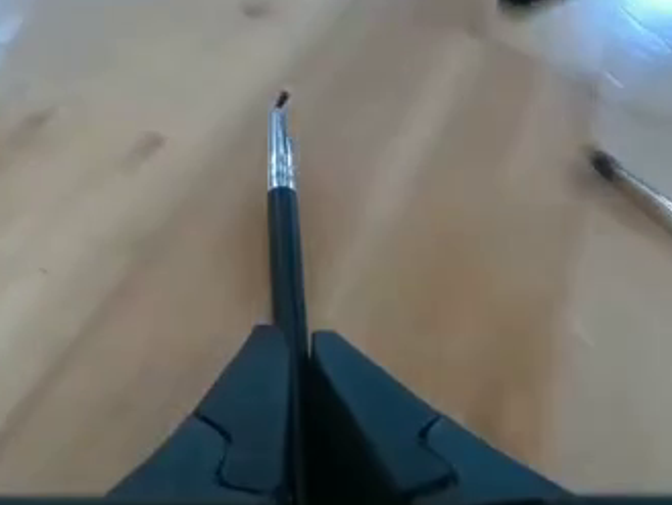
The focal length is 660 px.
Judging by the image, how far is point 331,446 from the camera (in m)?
0.09

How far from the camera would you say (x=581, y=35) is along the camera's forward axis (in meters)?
0.18

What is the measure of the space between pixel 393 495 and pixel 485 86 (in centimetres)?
11.6

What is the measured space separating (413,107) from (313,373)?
7.7 cm

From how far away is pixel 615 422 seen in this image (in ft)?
0.35

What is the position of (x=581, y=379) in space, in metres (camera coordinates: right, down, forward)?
(0.038, 0.020, 0.110)

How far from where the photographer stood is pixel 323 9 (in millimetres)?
169

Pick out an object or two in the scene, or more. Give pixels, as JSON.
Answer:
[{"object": "thin dark makeup brush", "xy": [284, 211]}]

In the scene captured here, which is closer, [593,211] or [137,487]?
[137,487]

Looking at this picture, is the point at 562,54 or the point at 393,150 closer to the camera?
the point at 393,150

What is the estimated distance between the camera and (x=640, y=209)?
0.14 meters

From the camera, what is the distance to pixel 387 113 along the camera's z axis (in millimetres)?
147

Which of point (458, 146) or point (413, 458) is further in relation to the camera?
point (458, 146)

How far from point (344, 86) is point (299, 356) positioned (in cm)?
7.3

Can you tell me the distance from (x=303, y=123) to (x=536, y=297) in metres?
0.06

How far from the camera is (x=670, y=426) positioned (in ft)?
0.35

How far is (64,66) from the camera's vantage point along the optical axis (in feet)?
0.45

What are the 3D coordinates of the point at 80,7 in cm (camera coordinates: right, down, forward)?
(-6.1, -5.9, 15.1)
